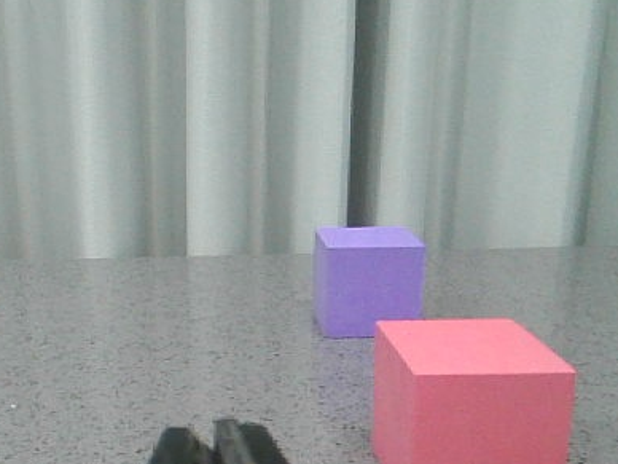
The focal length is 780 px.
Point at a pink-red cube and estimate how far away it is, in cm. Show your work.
Location: (472, 415)
Edge pixels: (375, 418), (572, 418)
Apparent size = 572 − 375 = 197 px
Physical size ≈ 8.0 cm
Depth = focal length × physical size ÷ apparent size = 780 × 8.0 ÷ 197 = 31.7 cm
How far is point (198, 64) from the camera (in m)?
0.663
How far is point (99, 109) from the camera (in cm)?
66.6
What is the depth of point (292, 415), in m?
0.389
